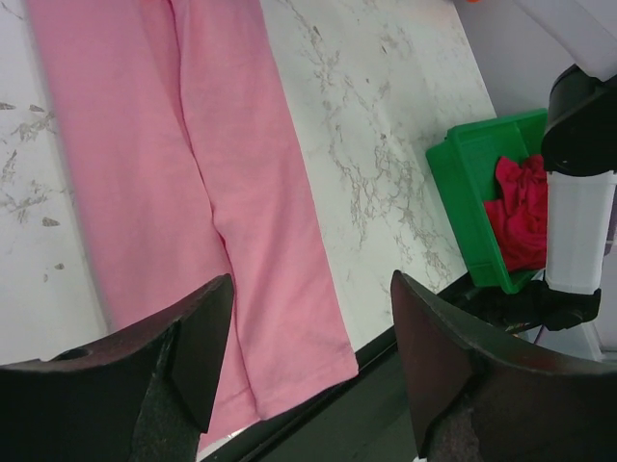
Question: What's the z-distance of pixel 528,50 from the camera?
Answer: The depth is 72.6 cm.

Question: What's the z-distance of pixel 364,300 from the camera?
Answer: The depth is 43.8 cm.

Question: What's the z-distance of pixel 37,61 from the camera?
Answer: The depth is 29.3 cm.

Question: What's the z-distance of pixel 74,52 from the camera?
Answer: The depth is 31.1 cm.

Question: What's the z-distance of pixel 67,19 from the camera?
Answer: The depth is 31.3 cm.

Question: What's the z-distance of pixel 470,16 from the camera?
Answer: The depth is 78.0 cm.

